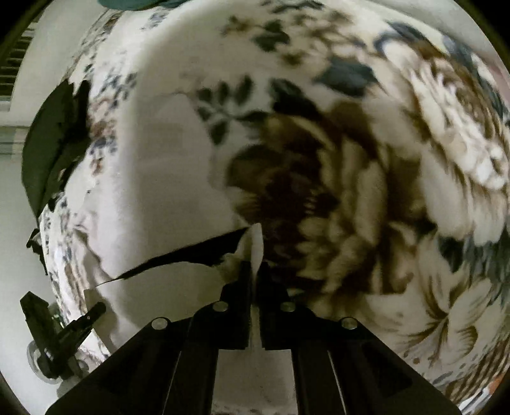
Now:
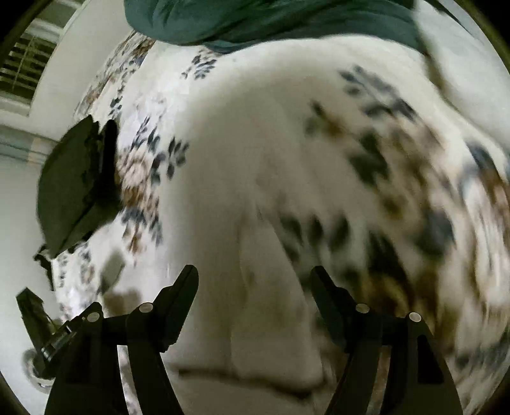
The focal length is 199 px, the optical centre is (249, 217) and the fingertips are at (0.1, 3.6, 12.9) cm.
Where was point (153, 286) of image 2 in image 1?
[109, 195]
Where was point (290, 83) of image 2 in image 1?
[216, 11]
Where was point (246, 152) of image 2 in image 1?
[178, 60]
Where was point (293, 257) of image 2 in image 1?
[205, 117]
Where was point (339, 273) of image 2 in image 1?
[244, 118]
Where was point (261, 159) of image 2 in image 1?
[187, 60]
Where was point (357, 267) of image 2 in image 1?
[262, 110]
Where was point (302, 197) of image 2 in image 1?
[213, 73]
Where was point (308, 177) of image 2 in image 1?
[219, 60]
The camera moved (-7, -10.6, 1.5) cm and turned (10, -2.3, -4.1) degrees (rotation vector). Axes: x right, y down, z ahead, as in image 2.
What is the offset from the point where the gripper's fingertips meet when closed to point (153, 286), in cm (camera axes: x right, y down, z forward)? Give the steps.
Same point in image 1: (109, 195)
Lens distortion: too large to triangulate
Depth ≈ 24.7 cm
Right of the camera ≈ -13.7 cm
Down from the camera ≈ 9.9 cm
Offset = (right, down, depth) − fingertips = (-13.7, 9.9, 24.7) − (0.1, 3.6, 12.9) = (-13.8, 6.3, 11.8) cm
Would the fingertips close on that exact spot? no
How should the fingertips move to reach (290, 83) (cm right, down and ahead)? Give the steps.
Same point in image 1: (216, 11)
Lens distortion: too large to triangulate
Depth ≈ 19.5 cm
Right of the camera ≈ 4.9 cm
Down from the camera ≈ -16.0 cm
Offset = (right, down, depth) − fingertips = (4.9, -16.0, 19.5) − (0.1, 3.6, 12.9) = (4.8, -19.6, 6.6) cm
Would the fingertips close on that exact spot? no
